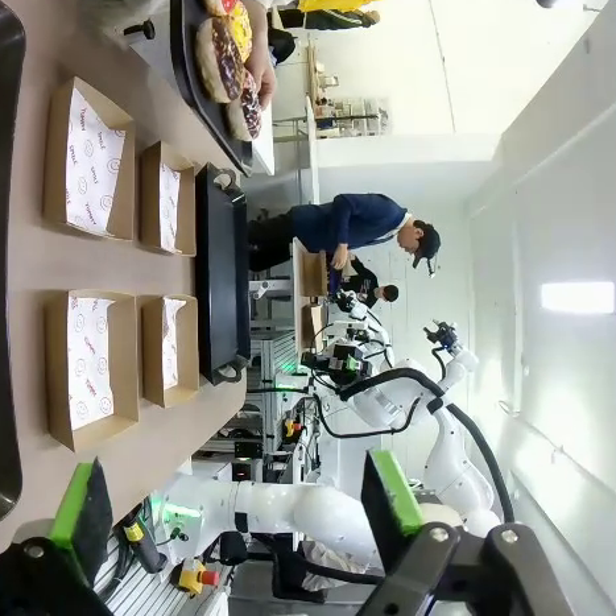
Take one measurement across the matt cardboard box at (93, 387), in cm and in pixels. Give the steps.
Actual size ≈ 16.1 cm
Endpoints: (90, 290), (95, 444)
Size in pixels = √((95 - 90)² + (444 - 290)²) = 154 px
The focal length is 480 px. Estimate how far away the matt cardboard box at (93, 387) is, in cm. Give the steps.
Depth = focal length · actual size / size in pixels = 480 · 16.1 / 154 = 50.2 cm
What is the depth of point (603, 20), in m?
1.834
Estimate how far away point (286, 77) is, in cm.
433.7
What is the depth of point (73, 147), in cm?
44.9
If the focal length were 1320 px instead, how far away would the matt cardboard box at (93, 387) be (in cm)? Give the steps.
Depth = focal length · actual size / size in pixels = 1320 · 16.1 / 154 = 138.0 cm
